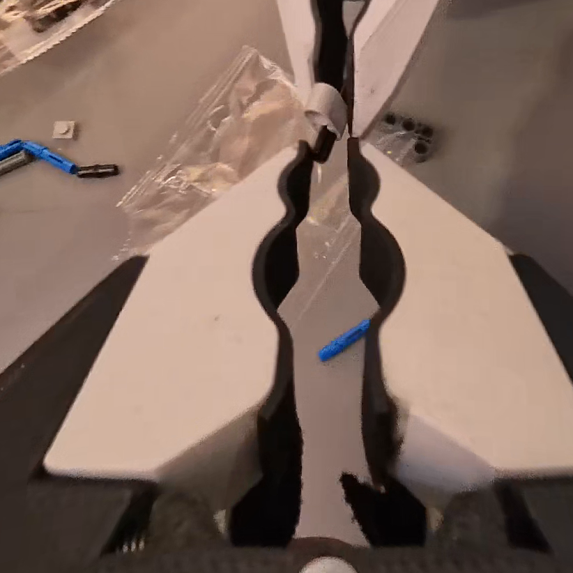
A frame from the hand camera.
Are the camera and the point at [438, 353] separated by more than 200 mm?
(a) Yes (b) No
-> (b)
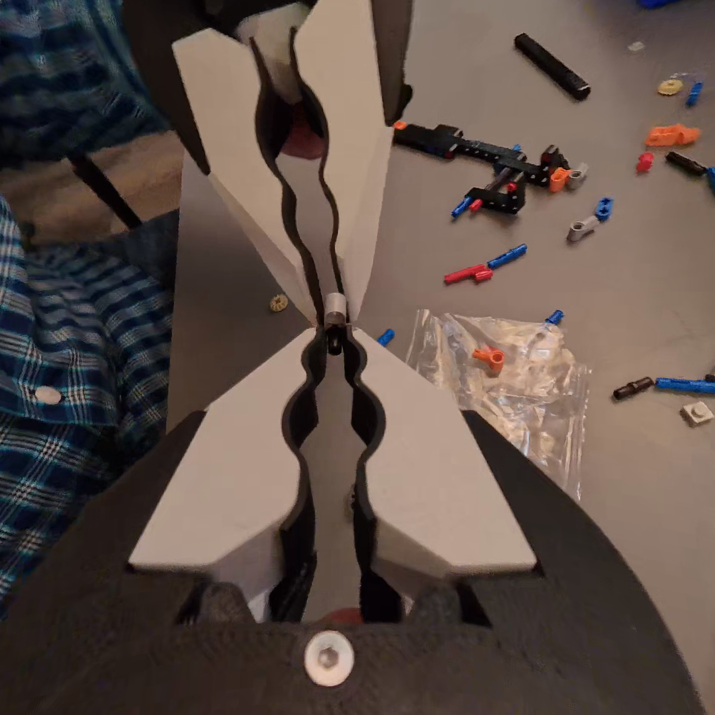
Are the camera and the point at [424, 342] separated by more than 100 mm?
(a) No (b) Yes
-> (b)
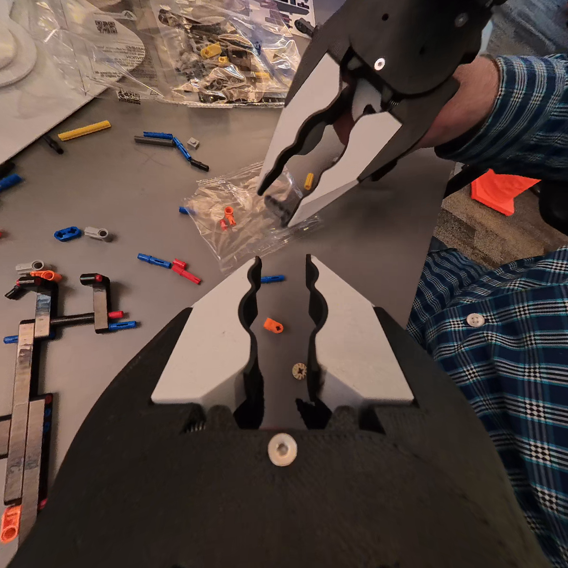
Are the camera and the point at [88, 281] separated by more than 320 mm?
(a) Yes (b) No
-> (b)
